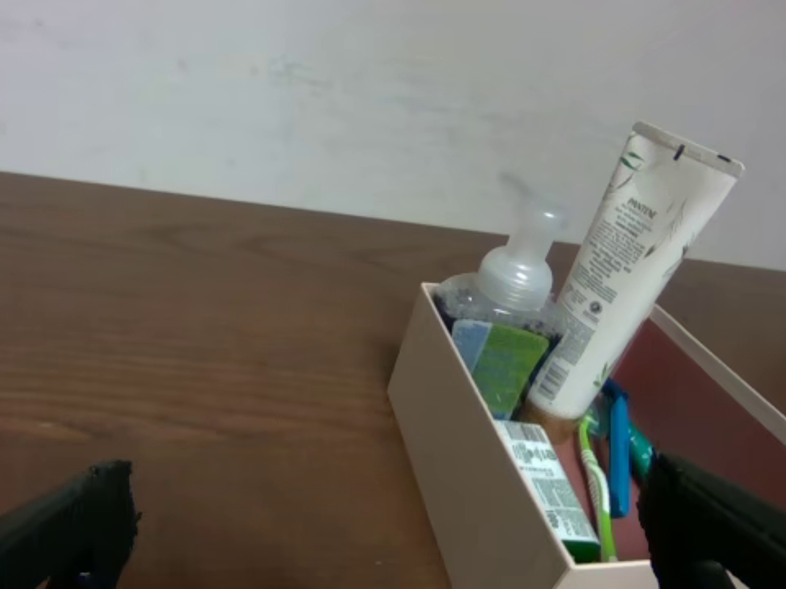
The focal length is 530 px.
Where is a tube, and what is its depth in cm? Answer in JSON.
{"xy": [673, 179], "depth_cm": 28.5}
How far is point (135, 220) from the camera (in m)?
0.507
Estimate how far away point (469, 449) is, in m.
0.256
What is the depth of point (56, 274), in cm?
41.0
